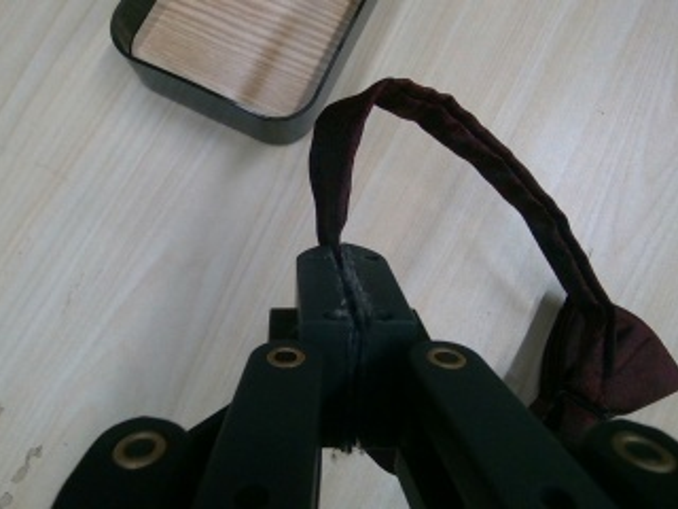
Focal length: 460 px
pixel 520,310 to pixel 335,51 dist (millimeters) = 143
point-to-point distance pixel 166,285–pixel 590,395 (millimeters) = 190
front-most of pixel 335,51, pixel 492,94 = pixel 335,51
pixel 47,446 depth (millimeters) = 191
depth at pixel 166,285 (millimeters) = 206
